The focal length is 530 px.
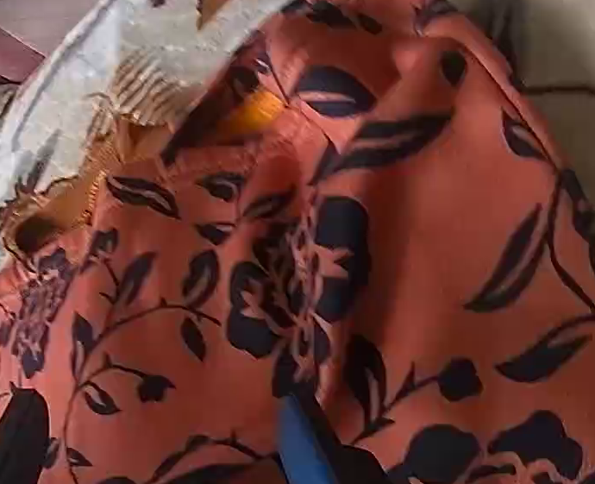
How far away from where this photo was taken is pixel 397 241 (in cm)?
14.7

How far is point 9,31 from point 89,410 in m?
0.628

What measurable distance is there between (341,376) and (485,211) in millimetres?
59

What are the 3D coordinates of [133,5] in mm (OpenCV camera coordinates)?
(-146, -229, 455)

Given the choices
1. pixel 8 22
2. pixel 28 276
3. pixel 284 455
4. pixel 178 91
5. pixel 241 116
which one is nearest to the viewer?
pixel 284 455

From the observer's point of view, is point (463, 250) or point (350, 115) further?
point (350, 115)

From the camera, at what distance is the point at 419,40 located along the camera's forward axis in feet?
0.564

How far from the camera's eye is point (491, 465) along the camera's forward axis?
0.363 ft

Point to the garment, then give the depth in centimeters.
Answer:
[406,305], 14.1 centimeters

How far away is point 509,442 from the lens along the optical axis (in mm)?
111

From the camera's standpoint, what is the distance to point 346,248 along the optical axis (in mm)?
142

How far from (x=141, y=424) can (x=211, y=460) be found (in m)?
0.038

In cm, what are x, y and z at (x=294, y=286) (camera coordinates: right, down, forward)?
(-0.1, 1.5, 17.8)

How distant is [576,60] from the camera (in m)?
0.167

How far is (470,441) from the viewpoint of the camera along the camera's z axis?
0.380 ft

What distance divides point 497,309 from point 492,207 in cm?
2.8

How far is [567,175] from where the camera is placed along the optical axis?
0.427 feet

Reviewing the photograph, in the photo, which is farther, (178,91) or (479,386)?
(178,91)
